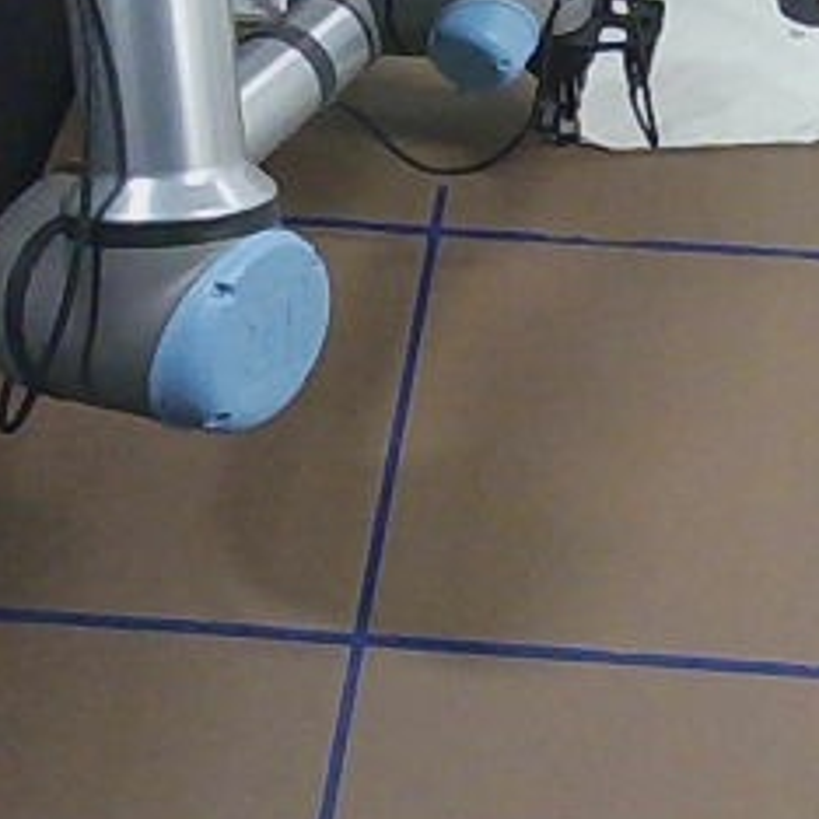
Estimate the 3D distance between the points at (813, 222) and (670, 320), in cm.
18.2
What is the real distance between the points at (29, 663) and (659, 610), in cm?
49.5
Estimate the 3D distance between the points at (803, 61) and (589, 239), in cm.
32.2
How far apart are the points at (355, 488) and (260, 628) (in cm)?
13.7
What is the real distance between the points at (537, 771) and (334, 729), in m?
0.16
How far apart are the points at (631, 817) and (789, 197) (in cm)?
59.8
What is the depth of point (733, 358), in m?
1.17
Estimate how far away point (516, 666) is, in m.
1.01
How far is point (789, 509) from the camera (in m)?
1.09
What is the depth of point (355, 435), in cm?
112.5
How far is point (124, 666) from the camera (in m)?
1.01
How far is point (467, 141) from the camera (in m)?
1.32
